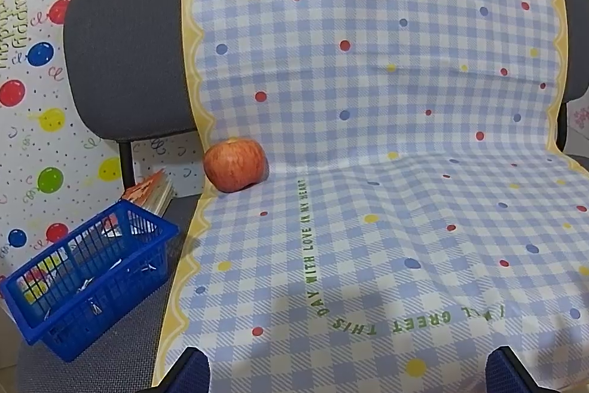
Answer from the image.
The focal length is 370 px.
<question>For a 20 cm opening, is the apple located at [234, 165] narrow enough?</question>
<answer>Yes.</answer>
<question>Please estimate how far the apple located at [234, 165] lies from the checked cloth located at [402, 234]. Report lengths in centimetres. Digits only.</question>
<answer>22.6</answer>
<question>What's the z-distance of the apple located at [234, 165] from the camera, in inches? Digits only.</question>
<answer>17.1</answer>
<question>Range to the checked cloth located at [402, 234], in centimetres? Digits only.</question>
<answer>35.6</answer>
